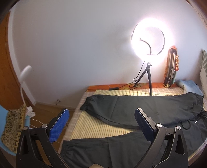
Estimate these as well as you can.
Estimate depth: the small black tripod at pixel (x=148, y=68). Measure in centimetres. approx. 45.0 centimetres
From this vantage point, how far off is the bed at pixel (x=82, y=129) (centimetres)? approx. 34.1 centimetres
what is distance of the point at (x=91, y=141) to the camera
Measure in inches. approx. 10.7 inches
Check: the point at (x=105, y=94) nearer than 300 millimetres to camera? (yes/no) no
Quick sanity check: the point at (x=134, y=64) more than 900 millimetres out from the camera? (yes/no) no
